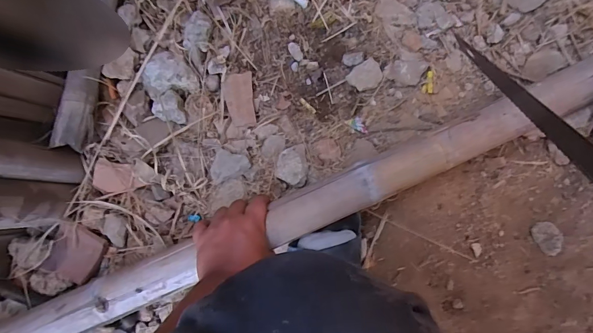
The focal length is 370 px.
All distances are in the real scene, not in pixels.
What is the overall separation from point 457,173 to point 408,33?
0.24 metres

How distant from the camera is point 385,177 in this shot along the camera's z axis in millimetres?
482

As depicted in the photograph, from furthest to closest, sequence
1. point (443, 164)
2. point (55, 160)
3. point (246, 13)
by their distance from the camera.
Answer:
point (246, 13), point (55, 160), point (443, 164)

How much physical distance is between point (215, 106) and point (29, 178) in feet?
0.96

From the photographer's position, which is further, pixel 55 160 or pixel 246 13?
pixel 246 13

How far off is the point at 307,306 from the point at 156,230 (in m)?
0.49

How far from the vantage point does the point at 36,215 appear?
0.56 m

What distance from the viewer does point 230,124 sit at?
0.62 metres

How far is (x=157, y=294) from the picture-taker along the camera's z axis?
0.50 m

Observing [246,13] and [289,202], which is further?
[246,13]

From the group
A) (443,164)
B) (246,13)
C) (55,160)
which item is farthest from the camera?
(246,13)

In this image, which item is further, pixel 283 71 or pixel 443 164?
pixel 283 71

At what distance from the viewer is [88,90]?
1.880ft

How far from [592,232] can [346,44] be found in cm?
48.2

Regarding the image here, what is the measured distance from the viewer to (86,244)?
59.9 cm

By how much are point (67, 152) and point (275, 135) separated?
34.0 cm

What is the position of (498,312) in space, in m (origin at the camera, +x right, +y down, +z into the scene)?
(0.312, 0.226, 0.567)

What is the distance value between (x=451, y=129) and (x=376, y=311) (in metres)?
0.38

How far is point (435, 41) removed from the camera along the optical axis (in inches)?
23.24

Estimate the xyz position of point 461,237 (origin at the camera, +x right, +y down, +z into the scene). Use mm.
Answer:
(262, 113, 582)

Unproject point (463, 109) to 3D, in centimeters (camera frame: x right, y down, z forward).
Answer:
(26.8, -9.2, 59.0)

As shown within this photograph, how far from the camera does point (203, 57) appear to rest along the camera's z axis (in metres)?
0.62

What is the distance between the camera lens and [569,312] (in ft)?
1.82
